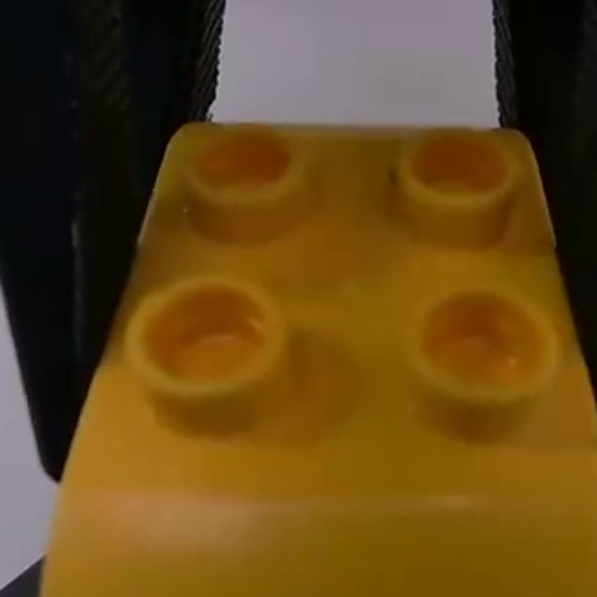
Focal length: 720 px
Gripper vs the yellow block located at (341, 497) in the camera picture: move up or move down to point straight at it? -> up
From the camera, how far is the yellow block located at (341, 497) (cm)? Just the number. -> 6
